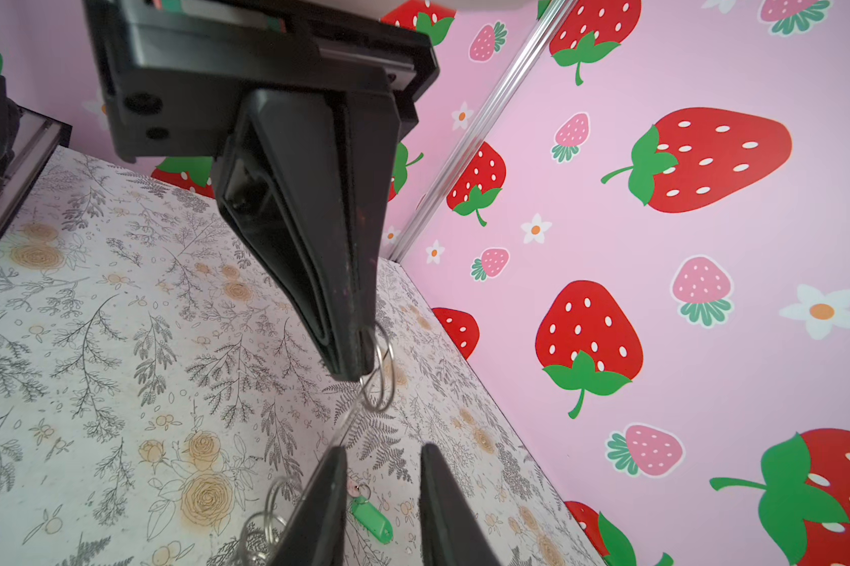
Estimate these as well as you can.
Relative to where the gripper currently aims, the green oval tag seen at (x=371, y=518) lies 0.009 m left and 0.266 m down.
The forward distance from the fingertips along the gripper's pointing direction to the green oval tag seen at (x=371, y=518) is 0.135 m.
